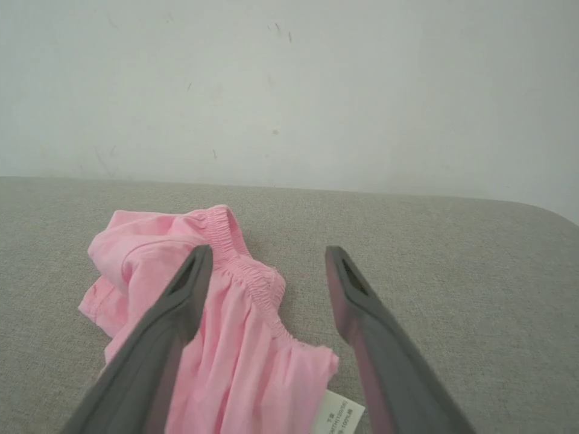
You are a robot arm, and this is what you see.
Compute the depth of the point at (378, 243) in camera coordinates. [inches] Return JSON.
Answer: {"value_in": 12.7}
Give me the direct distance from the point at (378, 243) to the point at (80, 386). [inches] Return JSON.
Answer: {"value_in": 11.3}
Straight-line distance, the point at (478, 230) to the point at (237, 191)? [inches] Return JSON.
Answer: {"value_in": 12.2}
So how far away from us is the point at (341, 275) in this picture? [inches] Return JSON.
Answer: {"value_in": 3.8}
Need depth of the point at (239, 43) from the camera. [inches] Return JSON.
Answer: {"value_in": 19.2}
